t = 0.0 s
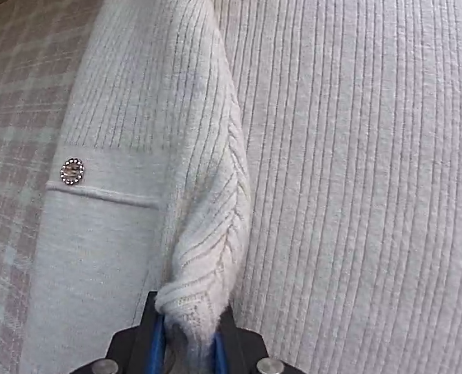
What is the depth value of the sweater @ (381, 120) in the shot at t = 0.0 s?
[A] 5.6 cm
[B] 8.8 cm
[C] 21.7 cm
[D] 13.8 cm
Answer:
D
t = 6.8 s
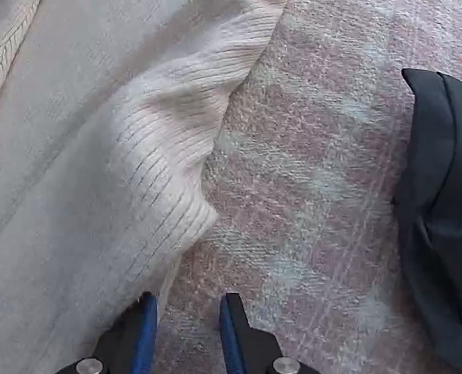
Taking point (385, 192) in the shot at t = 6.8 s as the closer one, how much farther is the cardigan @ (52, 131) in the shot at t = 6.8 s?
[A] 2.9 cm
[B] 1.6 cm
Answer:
A
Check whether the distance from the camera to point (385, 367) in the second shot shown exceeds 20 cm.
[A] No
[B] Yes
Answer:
A
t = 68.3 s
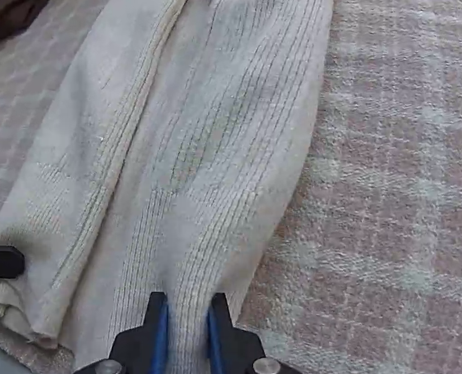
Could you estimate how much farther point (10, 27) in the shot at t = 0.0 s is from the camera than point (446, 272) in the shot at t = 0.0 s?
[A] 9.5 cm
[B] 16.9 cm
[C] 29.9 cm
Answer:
B
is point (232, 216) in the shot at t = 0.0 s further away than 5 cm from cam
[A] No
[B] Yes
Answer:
B
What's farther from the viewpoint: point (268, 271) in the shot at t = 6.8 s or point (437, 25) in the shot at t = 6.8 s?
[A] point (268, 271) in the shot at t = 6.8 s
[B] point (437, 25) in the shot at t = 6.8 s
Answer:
B
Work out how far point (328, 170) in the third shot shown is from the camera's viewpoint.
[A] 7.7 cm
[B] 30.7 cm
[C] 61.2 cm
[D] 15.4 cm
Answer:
D
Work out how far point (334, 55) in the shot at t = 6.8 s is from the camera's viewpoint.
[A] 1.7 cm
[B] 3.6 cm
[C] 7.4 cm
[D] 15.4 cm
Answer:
D
